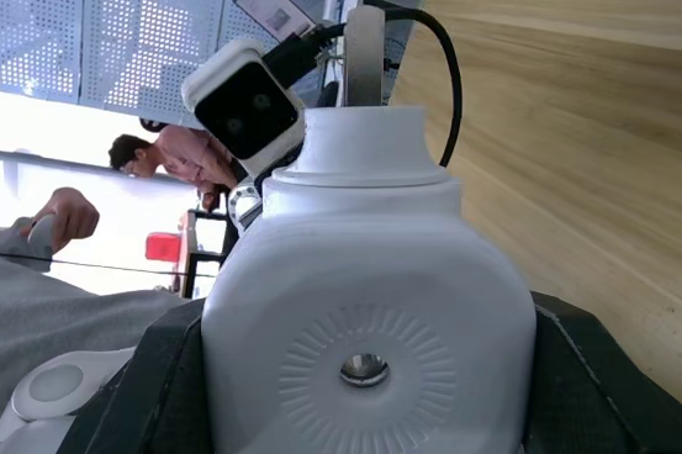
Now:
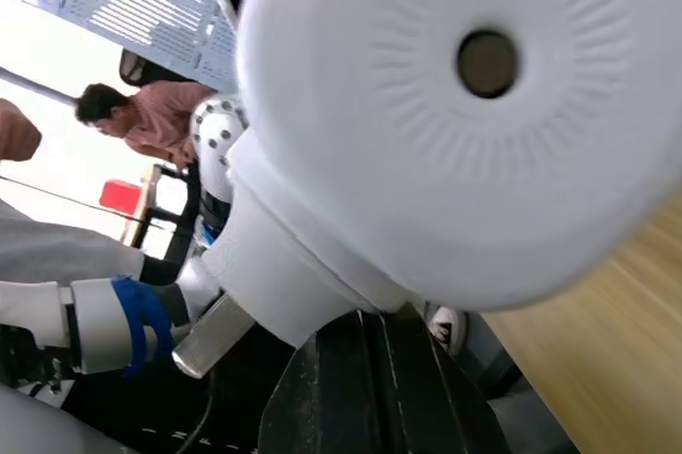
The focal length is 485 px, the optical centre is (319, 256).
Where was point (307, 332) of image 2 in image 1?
moved
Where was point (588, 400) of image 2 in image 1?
hidden
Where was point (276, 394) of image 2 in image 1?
on the gripper
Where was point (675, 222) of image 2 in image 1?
[627, 190]
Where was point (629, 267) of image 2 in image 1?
[600, 234]
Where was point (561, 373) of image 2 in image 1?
hidden
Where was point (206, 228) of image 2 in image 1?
hidden
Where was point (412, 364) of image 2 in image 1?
on the gripper
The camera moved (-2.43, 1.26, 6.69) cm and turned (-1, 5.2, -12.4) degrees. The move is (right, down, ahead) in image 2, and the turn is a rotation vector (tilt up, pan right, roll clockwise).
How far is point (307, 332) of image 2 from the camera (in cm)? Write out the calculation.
Match in image 1: it moved, so can't triangulate
Depth ~ 8.2 cm
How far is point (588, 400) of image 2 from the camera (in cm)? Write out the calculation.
Match in image 1: hidden, so can't triangulate
Depth ~ 30.6 cm
